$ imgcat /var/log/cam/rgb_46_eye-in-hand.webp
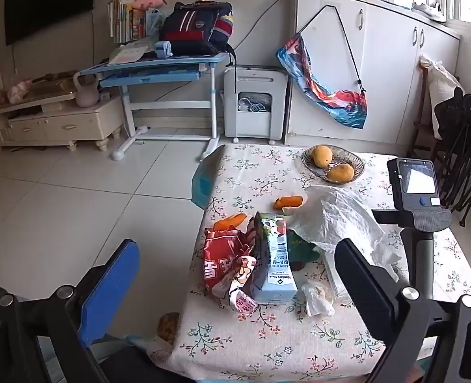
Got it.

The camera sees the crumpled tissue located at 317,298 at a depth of 27 cm.
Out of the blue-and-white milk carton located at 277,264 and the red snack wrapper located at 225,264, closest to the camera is the blue-and-white milk carton.
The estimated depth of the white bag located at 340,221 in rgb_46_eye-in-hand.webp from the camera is 30 cm.
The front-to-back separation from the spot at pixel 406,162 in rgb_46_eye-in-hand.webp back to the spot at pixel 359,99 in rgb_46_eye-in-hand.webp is 89 cm.
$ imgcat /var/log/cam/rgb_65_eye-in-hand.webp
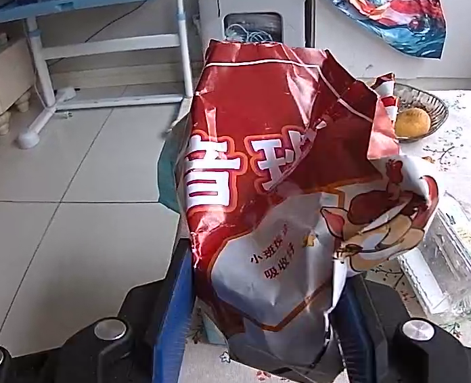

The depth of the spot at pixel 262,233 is 11 cm.
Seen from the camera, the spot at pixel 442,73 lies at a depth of 140 cm.
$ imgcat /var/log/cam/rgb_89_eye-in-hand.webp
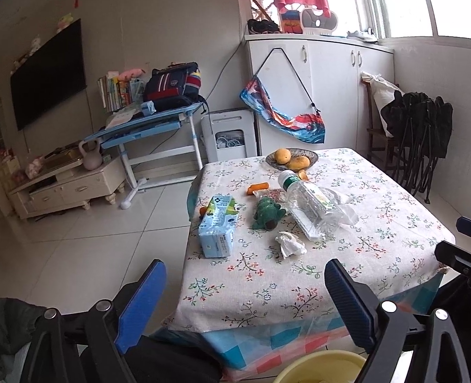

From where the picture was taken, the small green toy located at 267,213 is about 36 cm away.
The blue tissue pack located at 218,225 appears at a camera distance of 33 cm.
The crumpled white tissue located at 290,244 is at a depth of 30 cm.
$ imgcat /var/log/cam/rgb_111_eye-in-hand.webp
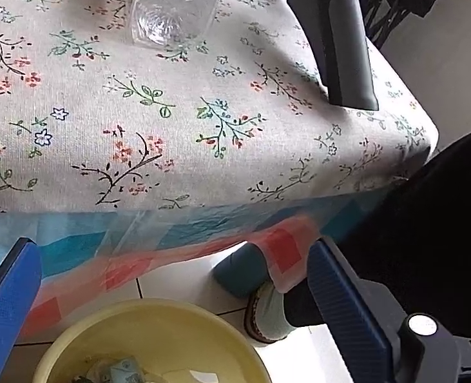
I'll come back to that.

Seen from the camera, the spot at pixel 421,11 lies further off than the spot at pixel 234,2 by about 69 cm.
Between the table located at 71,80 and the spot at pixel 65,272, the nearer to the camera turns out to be the table located at 71,80.
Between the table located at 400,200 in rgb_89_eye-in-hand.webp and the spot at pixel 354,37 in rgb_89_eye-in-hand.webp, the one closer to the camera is the table located at 400,200 in rgb_89_eye-in-hand.webp.
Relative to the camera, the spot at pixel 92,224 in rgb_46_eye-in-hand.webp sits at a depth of 96 cm.
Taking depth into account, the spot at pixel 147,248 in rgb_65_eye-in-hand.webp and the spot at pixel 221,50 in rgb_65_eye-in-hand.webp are 88 cm apart.
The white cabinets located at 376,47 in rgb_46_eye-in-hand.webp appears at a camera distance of 103 cm.
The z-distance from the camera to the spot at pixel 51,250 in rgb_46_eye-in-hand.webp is 81 cm.
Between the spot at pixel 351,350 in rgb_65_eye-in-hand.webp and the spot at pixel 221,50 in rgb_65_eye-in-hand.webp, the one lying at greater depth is the spot at pixel 221,50 in rgb_65_eye-in-hand.webp.
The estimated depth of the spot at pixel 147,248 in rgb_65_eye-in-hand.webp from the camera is 98 cm.
